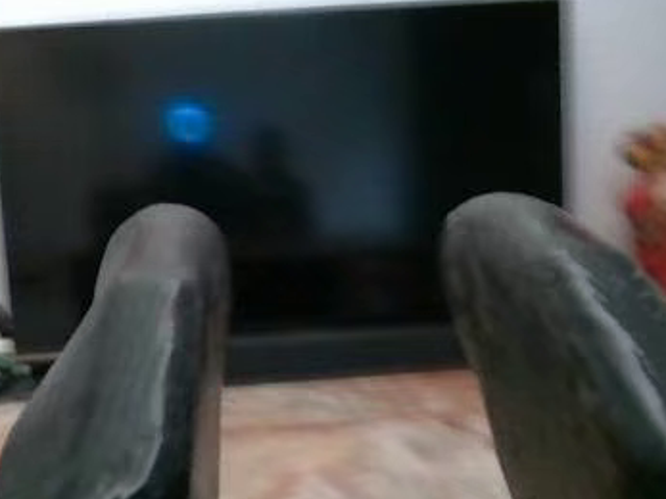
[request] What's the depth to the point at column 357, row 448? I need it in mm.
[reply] ~643 millimeters
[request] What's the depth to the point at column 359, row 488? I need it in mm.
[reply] ~564 millimeters
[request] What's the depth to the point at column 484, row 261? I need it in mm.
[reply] ~89 millimeters
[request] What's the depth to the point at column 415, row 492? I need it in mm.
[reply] ~555 millimeters
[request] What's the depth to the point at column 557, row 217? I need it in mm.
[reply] ~89 millimeters
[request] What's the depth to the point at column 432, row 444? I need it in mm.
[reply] ~642 millimeters
